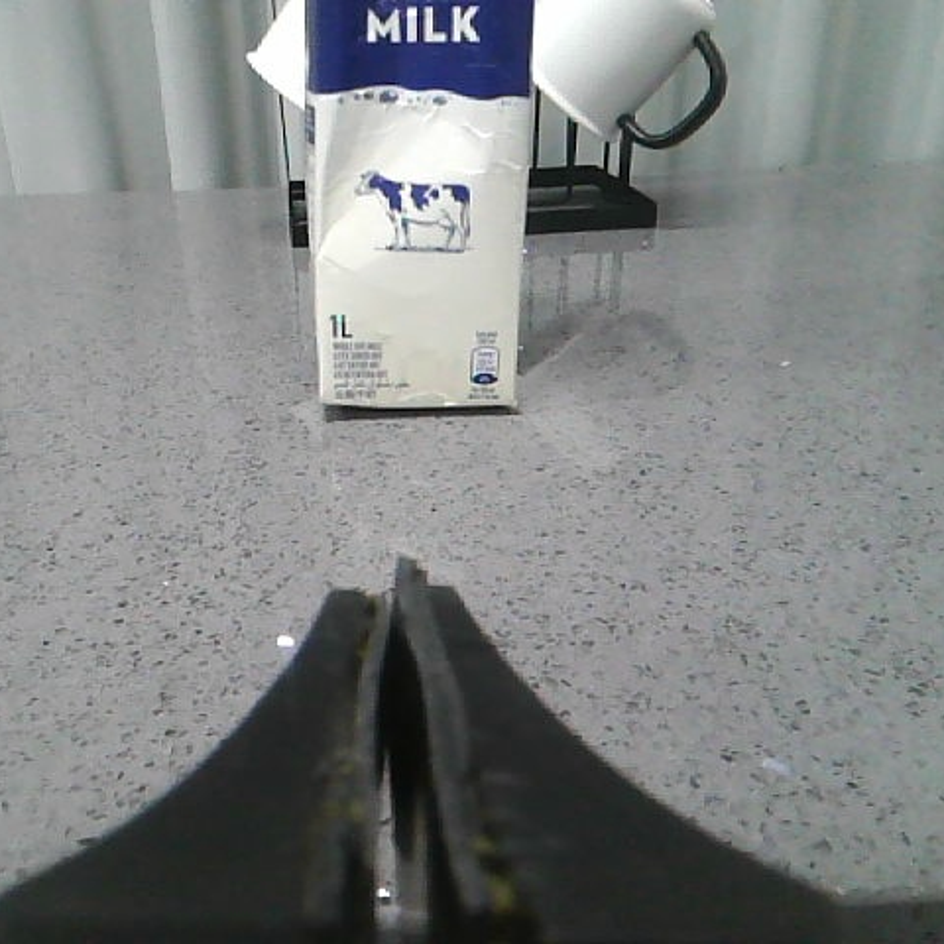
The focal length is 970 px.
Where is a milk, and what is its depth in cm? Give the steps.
Pixel: (417, 87)
Endpoints: (309, 204), (524, 204)
Span in pixels = 524 - 309 = 215 px
Real span: about 7.3 cm
Distance = focal length * real span / span in pixels = 970 * 7.3 / 215 = 32.9 cm
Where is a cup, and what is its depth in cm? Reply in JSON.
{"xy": [606, 54], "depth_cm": 53.6}
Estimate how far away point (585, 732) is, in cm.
21.5
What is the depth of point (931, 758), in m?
0.206
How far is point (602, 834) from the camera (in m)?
0.063
